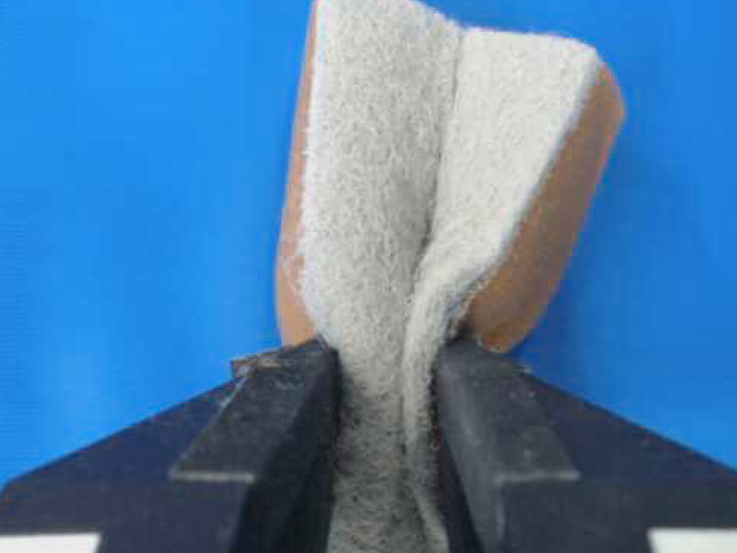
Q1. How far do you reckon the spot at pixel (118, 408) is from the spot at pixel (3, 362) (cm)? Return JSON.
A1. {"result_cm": 2.1}

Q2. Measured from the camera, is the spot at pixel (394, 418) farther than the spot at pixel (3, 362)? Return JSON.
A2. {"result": false}

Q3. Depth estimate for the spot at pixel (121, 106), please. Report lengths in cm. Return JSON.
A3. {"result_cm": 17.5}

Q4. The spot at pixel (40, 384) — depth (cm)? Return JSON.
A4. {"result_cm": 16.8}

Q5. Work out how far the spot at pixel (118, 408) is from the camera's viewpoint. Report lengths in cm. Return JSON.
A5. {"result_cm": 16.7}

